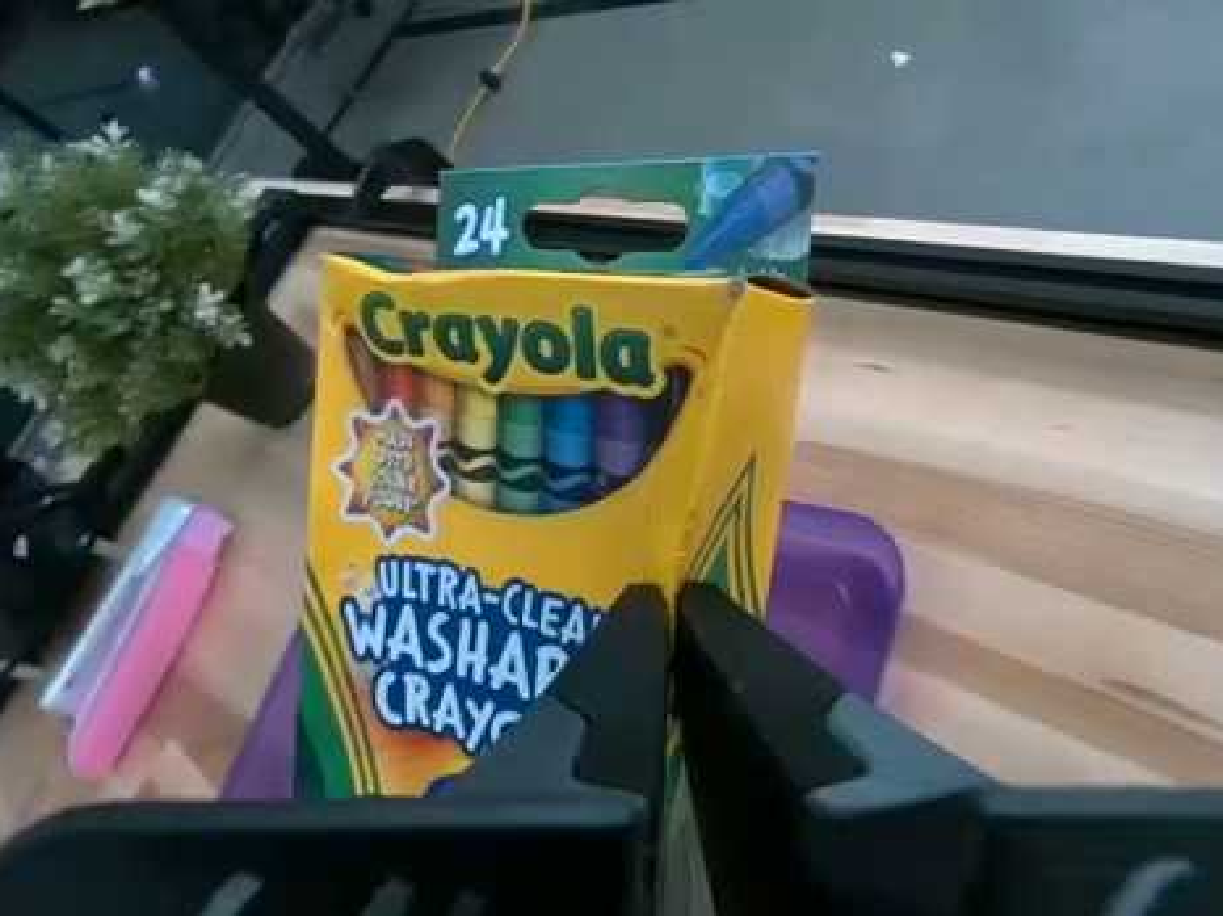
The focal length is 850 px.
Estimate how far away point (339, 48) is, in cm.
321.8
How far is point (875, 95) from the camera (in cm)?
160.1
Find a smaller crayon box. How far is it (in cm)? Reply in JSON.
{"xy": [555, 423], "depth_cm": 11.8}
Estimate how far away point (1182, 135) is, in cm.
123.0
